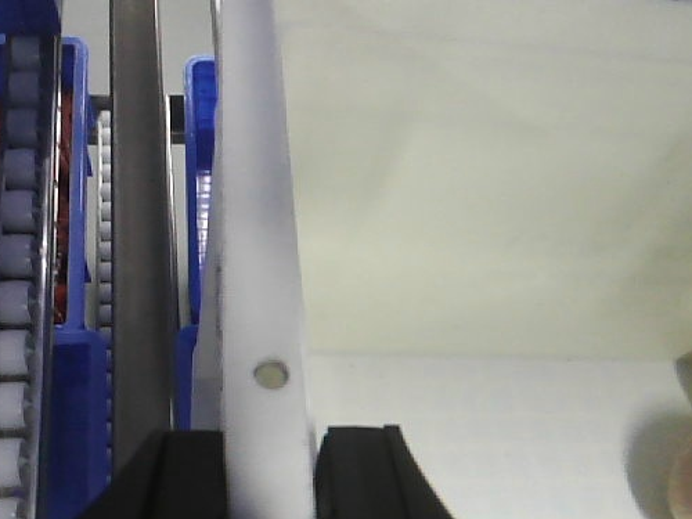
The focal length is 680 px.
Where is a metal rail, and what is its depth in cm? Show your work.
Location: (141, 235)
Edge pixels: (114, 237), (172, 236)
Apparent size = √((172 - 114)² + (237 - 236)²) = 58 px
Real size ≈ 3.8 cm
Distance = focal length × real size / apparent size = 680 × 3.8 / 58 = 44.6 cm
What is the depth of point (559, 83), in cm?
23.4
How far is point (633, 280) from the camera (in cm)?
32.6
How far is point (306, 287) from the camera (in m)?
0.32
